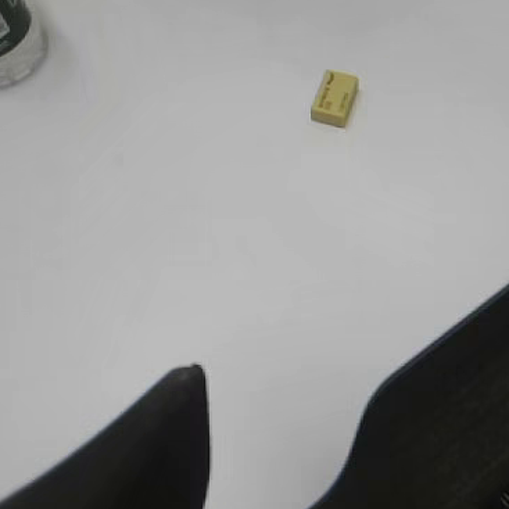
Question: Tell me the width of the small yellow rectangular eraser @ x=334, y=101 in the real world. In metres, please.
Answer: 0.022 metres

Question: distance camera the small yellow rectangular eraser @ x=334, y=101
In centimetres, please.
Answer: 40.0 centimetres

